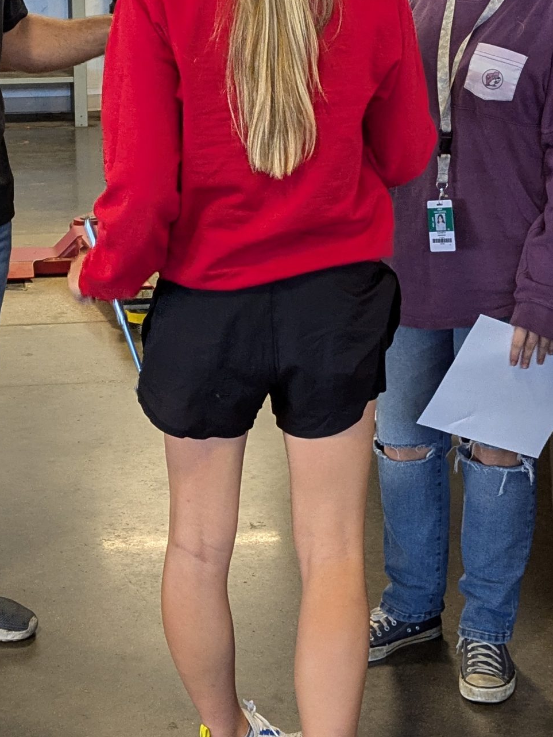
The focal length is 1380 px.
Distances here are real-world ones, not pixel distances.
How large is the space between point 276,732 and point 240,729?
0.10 m

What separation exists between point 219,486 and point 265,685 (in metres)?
0.79

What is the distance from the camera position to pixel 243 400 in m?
1.98

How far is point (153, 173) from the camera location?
71.5 inches

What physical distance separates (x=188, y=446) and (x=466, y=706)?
37.3 inches

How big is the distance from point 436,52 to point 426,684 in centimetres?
119

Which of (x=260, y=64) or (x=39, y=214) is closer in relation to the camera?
(x=260, y=64)

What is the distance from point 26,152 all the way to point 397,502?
20.7ft

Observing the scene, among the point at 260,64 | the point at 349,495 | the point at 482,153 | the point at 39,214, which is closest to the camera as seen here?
the point at 260,64

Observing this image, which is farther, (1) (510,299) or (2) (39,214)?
(2) (39,214)

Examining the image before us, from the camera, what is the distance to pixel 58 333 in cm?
496

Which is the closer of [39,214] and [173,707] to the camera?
[173,707]

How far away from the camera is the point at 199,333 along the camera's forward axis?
1.94m

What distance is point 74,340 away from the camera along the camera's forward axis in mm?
4891

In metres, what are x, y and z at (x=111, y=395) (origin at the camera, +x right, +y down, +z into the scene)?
(-0.52, 0.08, 4.32)

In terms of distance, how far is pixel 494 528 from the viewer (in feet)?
8.67

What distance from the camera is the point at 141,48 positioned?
5.79 feet

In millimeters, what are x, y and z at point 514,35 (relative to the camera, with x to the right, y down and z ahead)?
(410, -573, 2373)

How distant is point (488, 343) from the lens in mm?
2468

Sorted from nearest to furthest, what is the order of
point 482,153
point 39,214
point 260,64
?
point 260,64
point 482,153
point 39,214

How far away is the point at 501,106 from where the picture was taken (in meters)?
2.41

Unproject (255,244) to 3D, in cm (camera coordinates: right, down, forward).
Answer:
(-3, -17, 189)

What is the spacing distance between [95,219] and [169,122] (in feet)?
0.79
